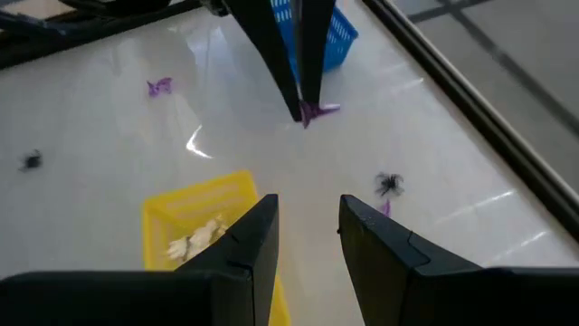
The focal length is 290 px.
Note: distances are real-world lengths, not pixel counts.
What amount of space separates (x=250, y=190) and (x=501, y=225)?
271 mm

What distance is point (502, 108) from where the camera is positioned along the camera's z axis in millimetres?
1375

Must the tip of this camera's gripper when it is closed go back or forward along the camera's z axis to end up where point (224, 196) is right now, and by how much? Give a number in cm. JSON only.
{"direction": "forward", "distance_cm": 20.6}

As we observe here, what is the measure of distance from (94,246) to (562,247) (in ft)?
1.642

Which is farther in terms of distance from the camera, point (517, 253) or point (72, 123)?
point (72, 123)

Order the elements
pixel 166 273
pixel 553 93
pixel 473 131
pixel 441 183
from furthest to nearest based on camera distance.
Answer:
pixel 553 93 → pixel 473 131 → pixel 441 183 → pixel 166 273

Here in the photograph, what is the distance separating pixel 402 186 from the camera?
1.114 ft

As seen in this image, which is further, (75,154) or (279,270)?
(75,154)

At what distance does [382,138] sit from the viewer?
37.2 cm

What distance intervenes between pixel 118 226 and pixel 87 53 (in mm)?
323

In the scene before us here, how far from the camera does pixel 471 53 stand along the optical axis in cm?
154.6

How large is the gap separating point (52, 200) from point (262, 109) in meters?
0.286

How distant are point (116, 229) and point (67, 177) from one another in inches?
4.32

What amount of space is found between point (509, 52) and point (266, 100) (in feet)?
5.626

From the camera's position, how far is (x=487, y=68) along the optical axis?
1494mm

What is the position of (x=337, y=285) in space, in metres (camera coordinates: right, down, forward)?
(0.050, 0.125, 0.295)

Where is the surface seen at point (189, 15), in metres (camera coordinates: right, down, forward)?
(-0.173, -0.255, 0.512)

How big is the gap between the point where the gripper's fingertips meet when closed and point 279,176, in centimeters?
24.8

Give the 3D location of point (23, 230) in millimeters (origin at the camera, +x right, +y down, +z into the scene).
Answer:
(-312, 81, 342)

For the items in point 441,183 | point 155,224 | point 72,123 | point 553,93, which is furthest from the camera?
point 553,93

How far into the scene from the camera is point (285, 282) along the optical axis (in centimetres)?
29.9

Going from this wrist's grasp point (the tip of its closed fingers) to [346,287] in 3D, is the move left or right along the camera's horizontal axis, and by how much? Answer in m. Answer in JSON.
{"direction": "right", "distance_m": 0.047}

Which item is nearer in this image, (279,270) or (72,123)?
(279,270)

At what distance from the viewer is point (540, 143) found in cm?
127.9

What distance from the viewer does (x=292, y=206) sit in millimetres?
337

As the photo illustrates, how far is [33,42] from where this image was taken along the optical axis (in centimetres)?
47.5

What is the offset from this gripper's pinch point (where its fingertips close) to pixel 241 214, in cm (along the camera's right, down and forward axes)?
(-6.4, 4.0, 22.1)
